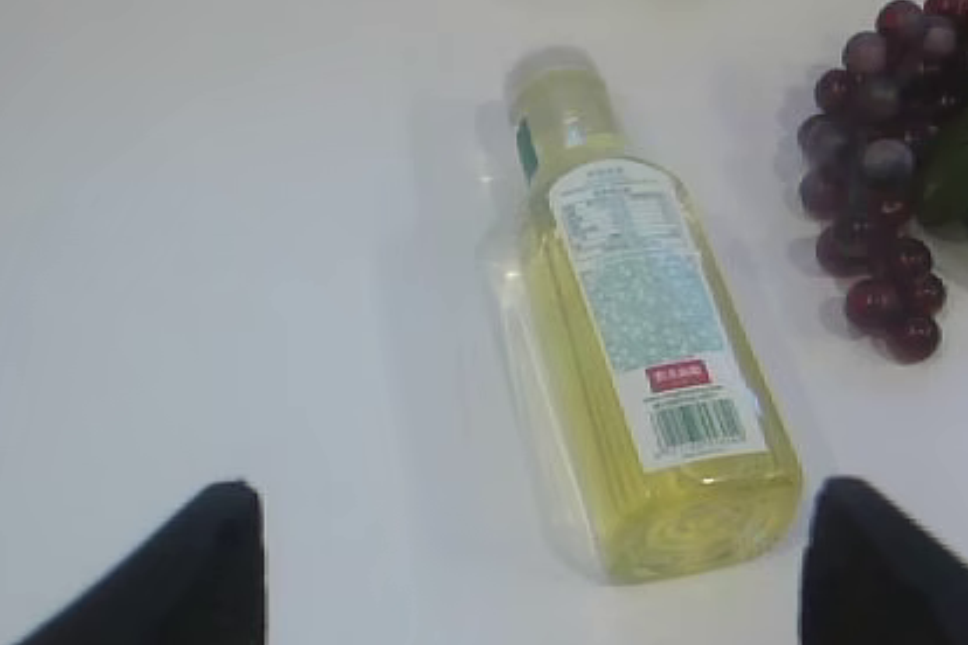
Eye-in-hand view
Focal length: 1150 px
Operator: If the green leaf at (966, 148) tows the bottle at (681, 447) behind it, which way is the pair heading in the image, right or left?
Robot: right
Operator: In the camera image, which way should you move to go from the green leaf toward the bottle at (681, 447), left or right?
Robot: left
Operator: If this image loads line by line from the bottom up, which of the green leaf or the bottle at (681, 447) appears on screen first?
Robot: the bottle
